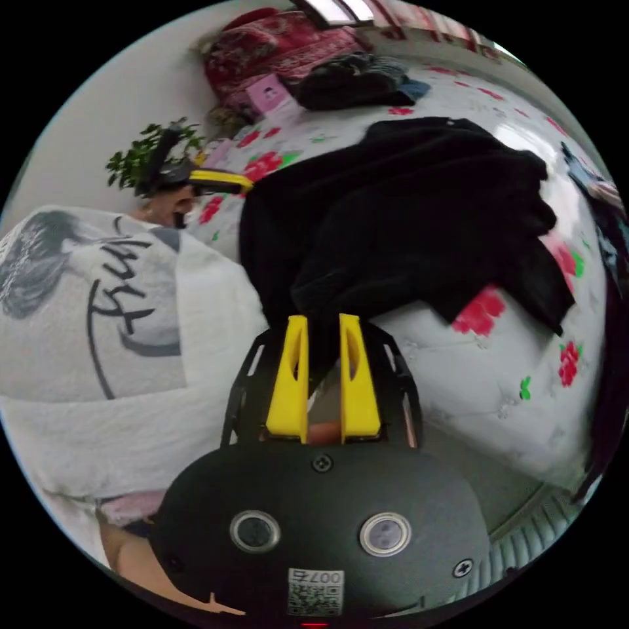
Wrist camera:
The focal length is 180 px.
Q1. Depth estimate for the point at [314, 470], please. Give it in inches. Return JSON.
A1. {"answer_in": 1.7}

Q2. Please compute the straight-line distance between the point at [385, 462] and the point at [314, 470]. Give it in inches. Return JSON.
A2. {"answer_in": 0.8}

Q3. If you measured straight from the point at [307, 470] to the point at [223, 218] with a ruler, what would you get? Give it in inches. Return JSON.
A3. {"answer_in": 25.0}

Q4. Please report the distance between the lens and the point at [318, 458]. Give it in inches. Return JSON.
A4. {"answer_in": 1.8}

